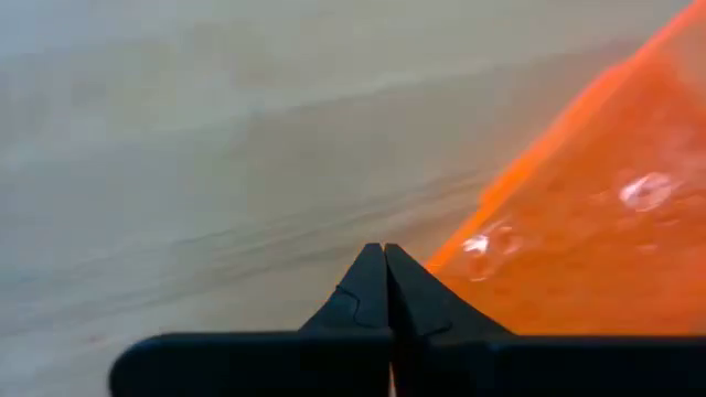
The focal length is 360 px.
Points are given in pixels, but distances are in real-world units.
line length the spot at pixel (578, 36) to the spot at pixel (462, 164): 3.8 inches.
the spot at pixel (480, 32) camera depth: 7.1 inches.
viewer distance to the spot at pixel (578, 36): 7.4 inches.
